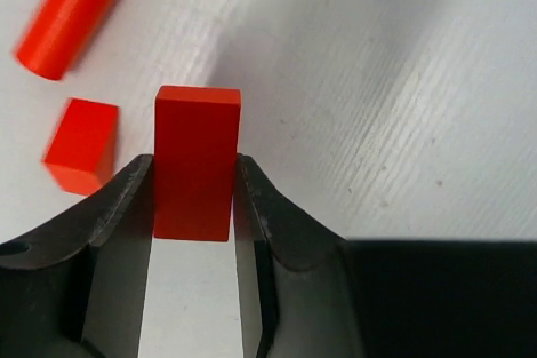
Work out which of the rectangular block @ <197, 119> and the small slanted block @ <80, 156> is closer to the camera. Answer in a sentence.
Of the rectangular block @ <197, 119> and the small slanted block @ <80, 156>, the lower depth value goes to the rectangular block.

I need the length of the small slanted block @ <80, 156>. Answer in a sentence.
The longest visible dimension of the small slanted block @ <80, 156> is 4.5 centimeters.

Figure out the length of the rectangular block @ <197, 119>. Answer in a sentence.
The longest visible dimension of the rectangular block @ <197, 119> is 5.1 centimeters.

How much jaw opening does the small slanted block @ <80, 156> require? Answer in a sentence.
The estimated width of the small slanted block @ <80, 156> is 2.9 centimeters.

